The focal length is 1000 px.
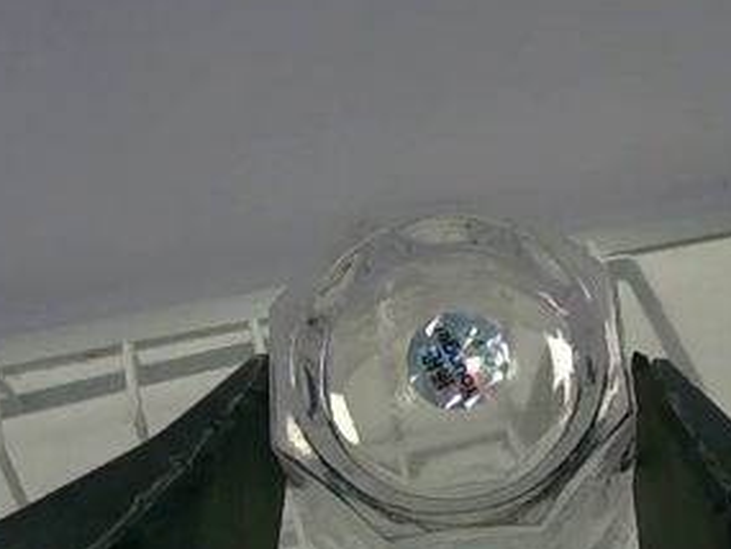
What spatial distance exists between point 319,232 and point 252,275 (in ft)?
0.173

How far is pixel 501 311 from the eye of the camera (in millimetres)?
135

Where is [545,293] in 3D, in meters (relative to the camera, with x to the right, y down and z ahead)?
(0.024, 0.003, 0.133)

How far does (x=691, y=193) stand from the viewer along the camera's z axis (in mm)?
666

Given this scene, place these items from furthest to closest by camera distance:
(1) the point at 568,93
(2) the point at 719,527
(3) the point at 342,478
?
(1) the point at 568,93
(3) the point at 342,478
(2) the point at 719,527

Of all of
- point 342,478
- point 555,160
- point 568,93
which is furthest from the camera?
point 555,160

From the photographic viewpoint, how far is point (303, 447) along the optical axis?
0.133 m

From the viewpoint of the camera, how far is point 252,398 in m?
0.131

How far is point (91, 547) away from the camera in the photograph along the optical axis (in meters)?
0.086

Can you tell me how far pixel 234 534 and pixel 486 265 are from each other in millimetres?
48

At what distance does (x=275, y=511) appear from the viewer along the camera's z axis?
0.140 meters

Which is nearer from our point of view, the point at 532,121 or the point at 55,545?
the point at 55,545

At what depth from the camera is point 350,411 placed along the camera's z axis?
0.135 metres

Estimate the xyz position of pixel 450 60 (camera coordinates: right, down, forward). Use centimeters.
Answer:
(4.5, -11.2, 52.0)

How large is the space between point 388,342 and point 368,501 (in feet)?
0.073

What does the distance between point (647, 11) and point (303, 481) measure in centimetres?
45.0

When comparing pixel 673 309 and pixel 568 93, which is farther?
pixel 673 309

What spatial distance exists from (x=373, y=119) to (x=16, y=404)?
25.6 centimetres

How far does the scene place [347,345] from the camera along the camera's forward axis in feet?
0.454

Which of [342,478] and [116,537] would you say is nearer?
[116,537]

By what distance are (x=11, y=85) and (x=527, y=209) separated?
0.312 meters

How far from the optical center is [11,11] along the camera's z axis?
17.51 inches

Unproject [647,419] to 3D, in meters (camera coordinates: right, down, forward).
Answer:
(0.038, 0.019, 0.130)
